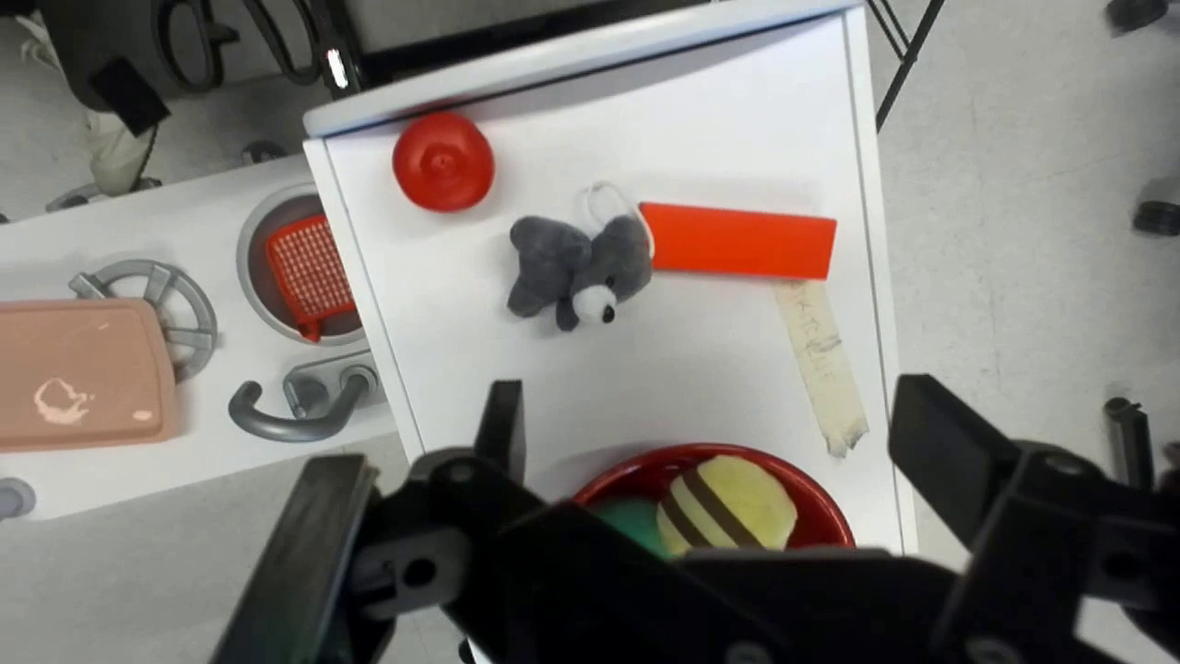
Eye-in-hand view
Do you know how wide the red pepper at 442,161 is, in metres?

0.038m

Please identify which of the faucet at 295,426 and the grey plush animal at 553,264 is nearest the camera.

the grey plush animal

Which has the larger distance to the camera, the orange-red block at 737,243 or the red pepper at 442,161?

the orange-red block

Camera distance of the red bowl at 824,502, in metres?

0.312m

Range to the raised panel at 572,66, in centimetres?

25.6cm

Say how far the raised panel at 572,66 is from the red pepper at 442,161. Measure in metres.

0.061m

